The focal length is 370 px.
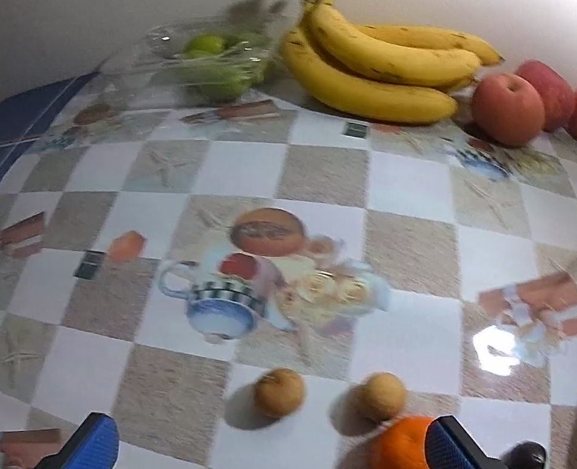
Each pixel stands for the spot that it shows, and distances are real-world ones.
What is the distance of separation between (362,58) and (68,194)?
288mm

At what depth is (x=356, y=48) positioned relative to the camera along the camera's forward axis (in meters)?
0.297

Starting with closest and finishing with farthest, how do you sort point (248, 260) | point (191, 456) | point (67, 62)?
point (191, 456), point (248, 260), point (67, 62)

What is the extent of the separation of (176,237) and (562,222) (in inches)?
12.17

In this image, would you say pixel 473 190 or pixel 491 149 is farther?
pixel 491 149

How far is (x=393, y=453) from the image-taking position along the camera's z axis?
0.140 m

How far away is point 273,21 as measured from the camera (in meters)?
0.391

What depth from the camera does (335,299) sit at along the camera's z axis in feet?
0.724

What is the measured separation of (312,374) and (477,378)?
0.099 metres

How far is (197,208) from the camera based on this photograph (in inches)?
10.71

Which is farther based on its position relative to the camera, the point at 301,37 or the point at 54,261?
the point at 301,37

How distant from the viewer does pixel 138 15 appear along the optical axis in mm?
412

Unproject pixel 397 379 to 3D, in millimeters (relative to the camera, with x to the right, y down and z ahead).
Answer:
(57, 71, 172)

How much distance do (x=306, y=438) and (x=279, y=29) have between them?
1.348 feet

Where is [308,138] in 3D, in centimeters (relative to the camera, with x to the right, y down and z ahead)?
(1.7, -8.3, 31.1)

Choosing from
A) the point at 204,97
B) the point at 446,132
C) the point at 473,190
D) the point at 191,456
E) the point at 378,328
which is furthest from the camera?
the point at 204,97

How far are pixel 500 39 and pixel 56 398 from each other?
552 millimetres

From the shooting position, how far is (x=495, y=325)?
7.99 inches

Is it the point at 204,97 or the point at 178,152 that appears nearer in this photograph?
the point at 178,152

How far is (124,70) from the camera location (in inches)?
13.46

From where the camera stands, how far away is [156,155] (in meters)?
0.314

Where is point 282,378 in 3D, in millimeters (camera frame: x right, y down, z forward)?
(-2, 70, 172)

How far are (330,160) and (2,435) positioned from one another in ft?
1.061
